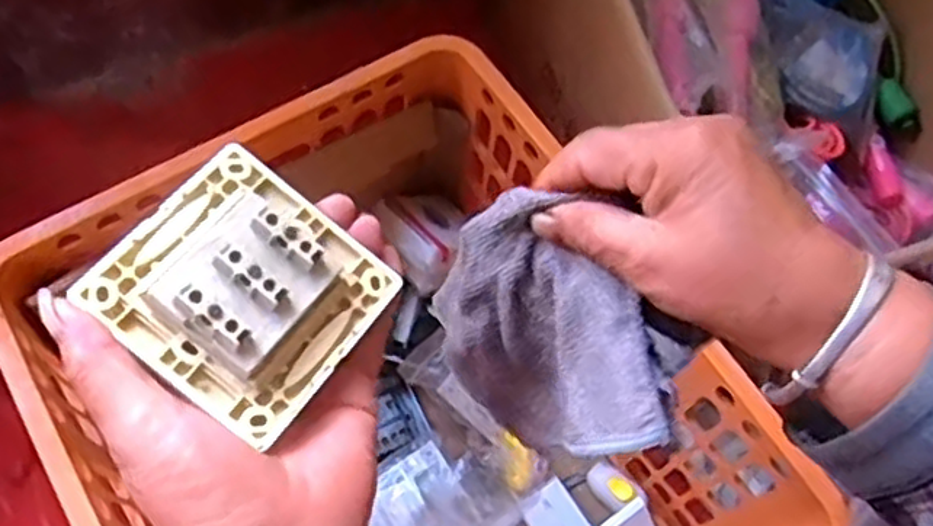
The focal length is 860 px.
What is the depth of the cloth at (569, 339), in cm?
36.2
